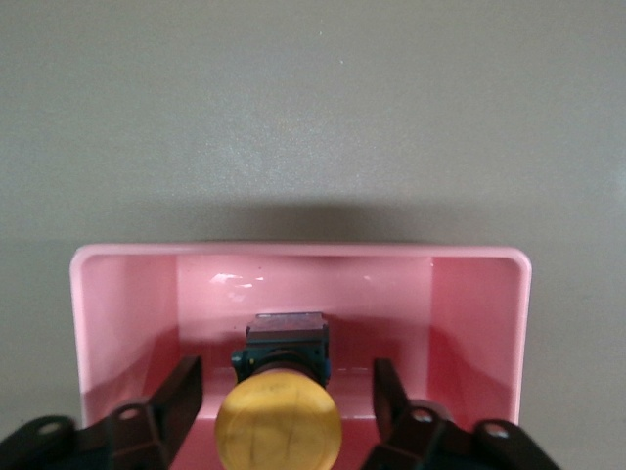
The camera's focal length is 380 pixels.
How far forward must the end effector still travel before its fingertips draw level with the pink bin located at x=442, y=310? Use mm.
Looks like 20 millimeters.

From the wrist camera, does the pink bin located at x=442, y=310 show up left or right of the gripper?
The answer is right.

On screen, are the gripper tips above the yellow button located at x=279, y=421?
Yes.

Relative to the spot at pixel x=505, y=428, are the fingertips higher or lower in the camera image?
In the camera image, the fingertips appear higher than the spot at pixel x=505, y=428.

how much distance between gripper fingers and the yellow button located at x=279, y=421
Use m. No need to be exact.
About 0.05 meters from the yellow button located at x=279, y=421.

